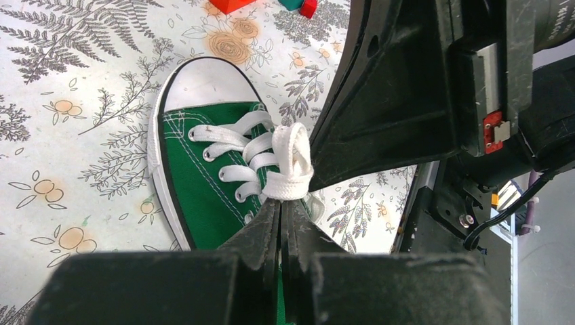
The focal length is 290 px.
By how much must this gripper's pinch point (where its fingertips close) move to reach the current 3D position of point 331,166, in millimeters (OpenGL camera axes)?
(25, 18, -5)

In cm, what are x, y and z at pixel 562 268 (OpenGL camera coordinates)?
(32.0, -12.1, -33.8)

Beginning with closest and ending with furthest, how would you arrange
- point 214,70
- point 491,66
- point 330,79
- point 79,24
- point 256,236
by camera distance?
1. point 256,236
2. point 491,66
3. point 214,70
4. point 79,24
5. point 330,79

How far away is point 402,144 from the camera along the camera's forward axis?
15.0 centimetres

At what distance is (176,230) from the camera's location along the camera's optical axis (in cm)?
17.8

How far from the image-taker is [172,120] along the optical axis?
0.631 ft

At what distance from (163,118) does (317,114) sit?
155 millimetres

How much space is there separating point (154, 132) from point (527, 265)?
39.4 centimetres

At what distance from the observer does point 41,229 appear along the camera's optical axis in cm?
16.5

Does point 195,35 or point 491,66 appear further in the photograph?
point 195,35

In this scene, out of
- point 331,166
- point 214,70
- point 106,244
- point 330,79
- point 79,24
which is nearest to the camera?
point 331,166

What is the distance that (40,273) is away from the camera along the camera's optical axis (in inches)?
6.14

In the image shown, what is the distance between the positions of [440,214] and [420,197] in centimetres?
2.5

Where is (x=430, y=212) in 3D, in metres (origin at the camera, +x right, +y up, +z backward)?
(0.143, -0.048, -0.293)

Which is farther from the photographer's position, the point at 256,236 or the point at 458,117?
the point at 458,117

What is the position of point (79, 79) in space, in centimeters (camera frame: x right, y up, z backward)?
(-15.6, 6.4, -21.5)

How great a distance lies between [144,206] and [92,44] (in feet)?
0.48

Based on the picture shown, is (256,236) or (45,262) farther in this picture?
(45,262)

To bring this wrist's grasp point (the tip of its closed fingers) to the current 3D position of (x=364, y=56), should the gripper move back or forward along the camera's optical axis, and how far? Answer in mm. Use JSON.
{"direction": "back", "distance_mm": 25}

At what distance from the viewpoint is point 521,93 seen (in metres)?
0.12

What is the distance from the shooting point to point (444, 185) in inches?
12.26

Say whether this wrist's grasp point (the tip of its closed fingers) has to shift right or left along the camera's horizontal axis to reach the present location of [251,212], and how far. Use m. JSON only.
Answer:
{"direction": "left", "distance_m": 0.019}

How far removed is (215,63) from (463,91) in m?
0.17

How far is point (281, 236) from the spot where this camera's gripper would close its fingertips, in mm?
59

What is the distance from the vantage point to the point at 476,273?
0.104 ft

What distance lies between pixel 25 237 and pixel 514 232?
0.45 metres

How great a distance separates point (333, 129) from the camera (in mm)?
142
